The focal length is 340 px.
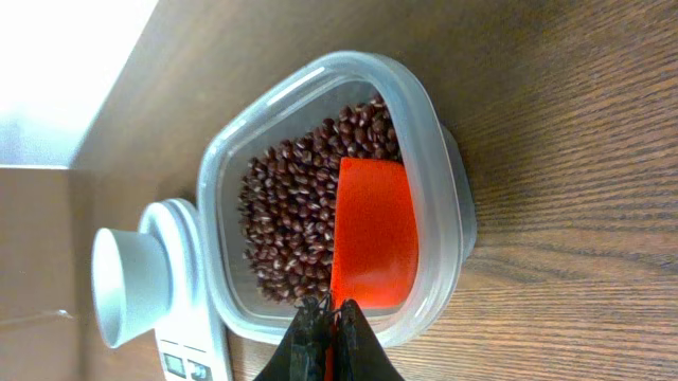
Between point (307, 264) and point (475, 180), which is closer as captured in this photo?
point (475, 180)

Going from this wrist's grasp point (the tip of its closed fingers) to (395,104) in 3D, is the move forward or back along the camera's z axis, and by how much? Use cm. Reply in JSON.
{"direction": "forward", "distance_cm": 2.0}

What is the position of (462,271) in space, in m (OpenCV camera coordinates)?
(0.064, 0.041, 0.173)

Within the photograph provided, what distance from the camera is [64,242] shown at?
96.1 cm

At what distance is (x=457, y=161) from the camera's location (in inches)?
6.68

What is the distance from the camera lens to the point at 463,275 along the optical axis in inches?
6.81

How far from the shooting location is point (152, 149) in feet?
1.636

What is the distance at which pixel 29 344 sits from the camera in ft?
2.848

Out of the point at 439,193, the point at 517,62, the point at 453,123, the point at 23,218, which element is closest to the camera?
the point at 439,193

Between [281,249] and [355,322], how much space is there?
5.08 inches

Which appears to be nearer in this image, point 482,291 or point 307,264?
point 482,291

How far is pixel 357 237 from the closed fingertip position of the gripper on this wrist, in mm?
26

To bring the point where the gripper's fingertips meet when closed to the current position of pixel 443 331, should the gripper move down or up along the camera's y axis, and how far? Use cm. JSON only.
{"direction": "down", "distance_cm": 4.0}

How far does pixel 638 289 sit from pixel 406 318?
0.090 m

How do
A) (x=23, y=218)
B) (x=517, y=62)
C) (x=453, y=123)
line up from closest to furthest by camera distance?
(x=517, y=62) < (x=453, y=123) < (x=23, y=218)

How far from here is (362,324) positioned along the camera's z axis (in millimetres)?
76

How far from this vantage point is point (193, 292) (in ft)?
1.105

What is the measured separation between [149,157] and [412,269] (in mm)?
498

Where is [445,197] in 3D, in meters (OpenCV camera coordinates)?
(0.034, 0.002, 0.108)

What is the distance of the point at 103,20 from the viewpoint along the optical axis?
0.499 meters

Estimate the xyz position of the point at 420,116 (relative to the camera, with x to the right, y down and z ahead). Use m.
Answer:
(0.027, -0.024, 0.112)

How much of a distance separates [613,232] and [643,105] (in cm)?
4.8

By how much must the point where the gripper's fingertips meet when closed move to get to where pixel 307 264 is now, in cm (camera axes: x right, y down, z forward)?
(-1.5, 0.6, 9.5)

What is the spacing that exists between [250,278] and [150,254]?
18.1 cm

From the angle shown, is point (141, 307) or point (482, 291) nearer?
point (482, 291)

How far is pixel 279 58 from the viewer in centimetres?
27.9

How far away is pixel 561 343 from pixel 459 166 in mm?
88
